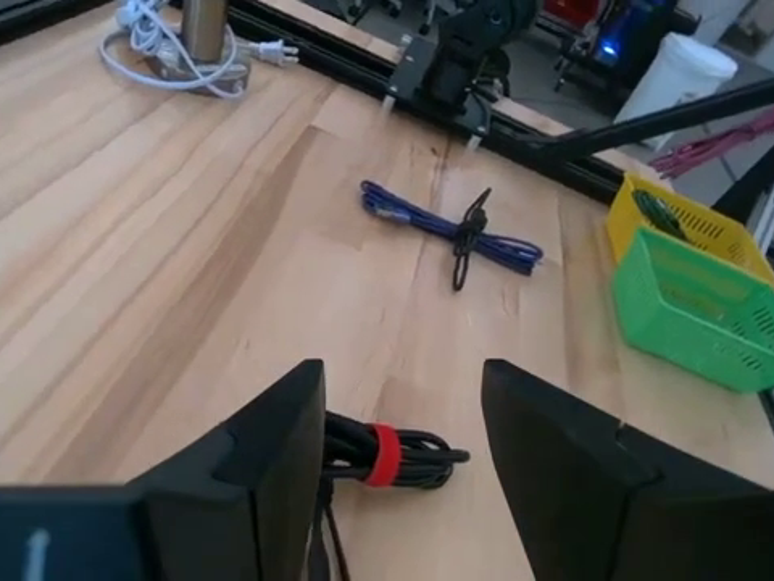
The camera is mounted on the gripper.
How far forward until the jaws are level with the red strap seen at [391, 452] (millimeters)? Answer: About 121 mm, forward only.
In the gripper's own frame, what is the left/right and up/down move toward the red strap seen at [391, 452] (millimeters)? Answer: Go 5 mm right and 107 mm down.
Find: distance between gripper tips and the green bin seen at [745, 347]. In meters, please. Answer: 0.426 m.
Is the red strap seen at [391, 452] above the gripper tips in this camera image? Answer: No.
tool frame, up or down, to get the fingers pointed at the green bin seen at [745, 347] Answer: You'd move down.
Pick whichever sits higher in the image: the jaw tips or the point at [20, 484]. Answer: In the image, the jaw tips appear higher than the point at [20, 484].
